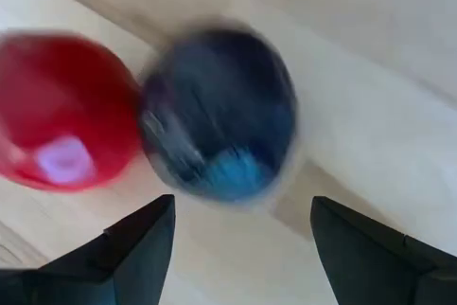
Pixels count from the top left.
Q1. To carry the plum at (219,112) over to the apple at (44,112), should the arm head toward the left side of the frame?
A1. Yes

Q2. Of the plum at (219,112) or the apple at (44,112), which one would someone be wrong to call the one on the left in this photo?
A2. The plum

